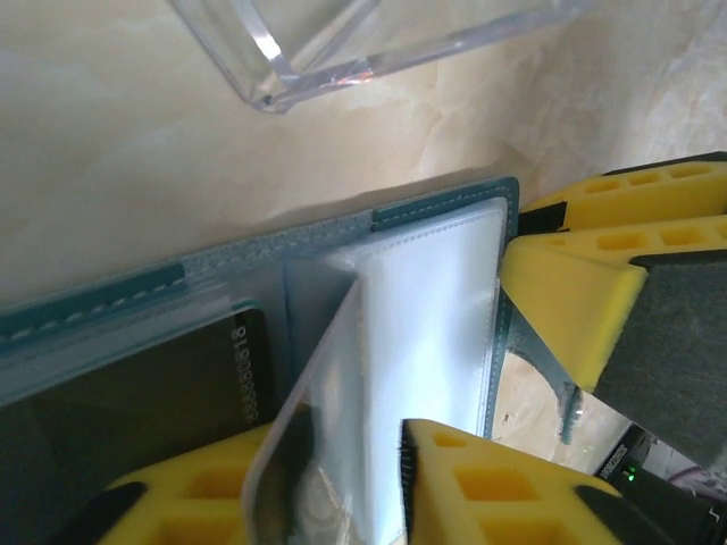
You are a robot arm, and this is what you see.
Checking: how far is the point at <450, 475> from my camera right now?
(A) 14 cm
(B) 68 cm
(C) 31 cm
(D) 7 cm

(D) 7 cm

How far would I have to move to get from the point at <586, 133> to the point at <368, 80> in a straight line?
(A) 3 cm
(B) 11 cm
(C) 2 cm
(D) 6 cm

(B) 11 cm

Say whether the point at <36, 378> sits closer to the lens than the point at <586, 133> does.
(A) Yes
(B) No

(A) Yes

